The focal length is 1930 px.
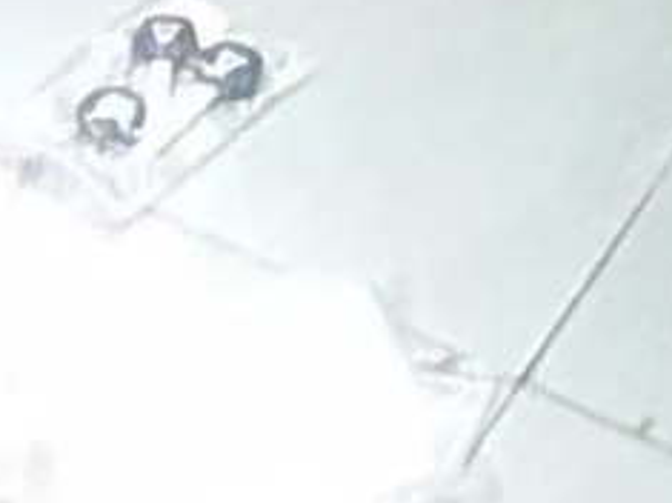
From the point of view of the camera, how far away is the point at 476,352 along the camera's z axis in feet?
2.64

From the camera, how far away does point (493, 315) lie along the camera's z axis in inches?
32.12

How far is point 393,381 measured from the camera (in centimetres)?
79.1

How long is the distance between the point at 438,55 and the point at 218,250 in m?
0.17

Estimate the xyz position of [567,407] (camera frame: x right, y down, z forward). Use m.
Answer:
(0.094, 0.063, 0.796)

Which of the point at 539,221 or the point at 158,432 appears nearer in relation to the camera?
the point at 158,432

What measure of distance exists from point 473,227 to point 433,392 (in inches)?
3.60

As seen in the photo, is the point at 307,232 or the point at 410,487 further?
the point at 307,232

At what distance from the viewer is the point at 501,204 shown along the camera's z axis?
2.835ft

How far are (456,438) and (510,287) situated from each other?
82mm

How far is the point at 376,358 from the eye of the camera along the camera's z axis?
2.615ft

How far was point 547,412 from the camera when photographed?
0.79m

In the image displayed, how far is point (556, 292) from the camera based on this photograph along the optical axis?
0.83 metres

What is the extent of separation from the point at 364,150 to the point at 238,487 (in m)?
0.18

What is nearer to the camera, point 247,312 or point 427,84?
point 247,312

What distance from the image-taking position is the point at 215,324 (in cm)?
80.7

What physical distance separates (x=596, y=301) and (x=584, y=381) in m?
0.04

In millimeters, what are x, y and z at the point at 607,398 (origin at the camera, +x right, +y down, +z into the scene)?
(110, 60, 799)

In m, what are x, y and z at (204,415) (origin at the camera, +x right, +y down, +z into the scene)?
(-0.053, 0.067, 0.782)

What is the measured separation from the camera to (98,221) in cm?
84.3

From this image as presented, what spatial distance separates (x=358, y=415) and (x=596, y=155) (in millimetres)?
193
